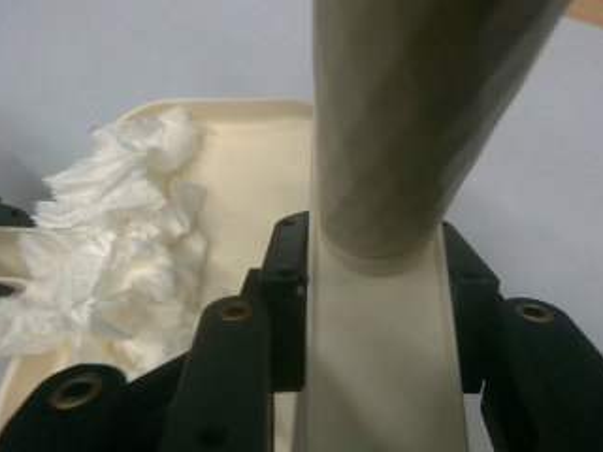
range to the spot at 70,260 (meters):
0.167
the spot at 562,341 depth value (meters):
0.062
closer to camera (the cream brush handle @ 383,330 vs the spot at 31,187):
cream brush handle @ 383,330
